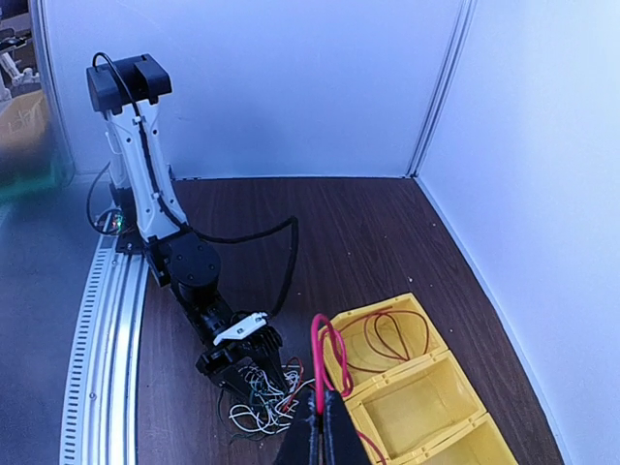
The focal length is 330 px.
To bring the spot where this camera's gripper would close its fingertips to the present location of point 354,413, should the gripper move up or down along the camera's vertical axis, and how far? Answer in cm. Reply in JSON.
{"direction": "down", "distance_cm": 20.8}

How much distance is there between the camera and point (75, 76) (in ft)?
1.881

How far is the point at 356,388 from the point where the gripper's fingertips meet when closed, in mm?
384

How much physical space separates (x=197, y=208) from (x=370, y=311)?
0.456 meters

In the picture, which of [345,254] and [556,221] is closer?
[556,221]

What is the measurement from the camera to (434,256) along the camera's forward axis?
2.389 ft

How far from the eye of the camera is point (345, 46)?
695mm

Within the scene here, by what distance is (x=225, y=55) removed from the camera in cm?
65.4

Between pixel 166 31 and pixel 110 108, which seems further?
pixel 166 31

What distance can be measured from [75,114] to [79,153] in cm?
11.7

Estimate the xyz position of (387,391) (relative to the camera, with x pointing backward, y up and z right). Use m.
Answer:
(-0.458, -0.249, 0.112)

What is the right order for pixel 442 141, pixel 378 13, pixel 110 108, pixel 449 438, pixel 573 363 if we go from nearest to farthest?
1. pixel 110 108
2. pixel 449 438
3. pixel 573 363
4. pixel 378 13
5. pixel 442 141

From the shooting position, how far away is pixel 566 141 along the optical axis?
468 mm

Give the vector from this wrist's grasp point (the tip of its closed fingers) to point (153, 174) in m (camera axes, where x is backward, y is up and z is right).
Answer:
(-0.271, 0.121, -0.197)

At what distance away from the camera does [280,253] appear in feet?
2.192

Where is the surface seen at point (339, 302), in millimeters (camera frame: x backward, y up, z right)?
(-602, -135, 46)

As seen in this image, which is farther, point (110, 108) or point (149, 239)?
point (149, 239)

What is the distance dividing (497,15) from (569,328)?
2.277ft

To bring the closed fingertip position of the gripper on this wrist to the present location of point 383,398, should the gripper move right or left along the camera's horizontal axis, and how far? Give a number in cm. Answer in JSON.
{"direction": "right", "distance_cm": 10.7}

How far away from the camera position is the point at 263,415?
1.402 feet

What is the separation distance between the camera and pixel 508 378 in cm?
51.4

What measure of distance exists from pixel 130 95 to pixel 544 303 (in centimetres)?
76.0

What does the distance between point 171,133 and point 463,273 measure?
30.98 inches

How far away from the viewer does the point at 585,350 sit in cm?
42.1

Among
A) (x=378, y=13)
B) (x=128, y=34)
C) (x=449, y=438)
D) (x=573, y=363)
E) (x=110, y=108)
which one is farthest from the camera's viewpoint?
(x=378, y=13)

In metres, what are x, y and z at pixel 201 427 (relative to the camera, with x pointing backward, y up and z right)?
(-0.399, -0.287, -0.165)

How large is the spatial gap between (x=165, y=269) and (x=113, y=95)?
0.751 ft
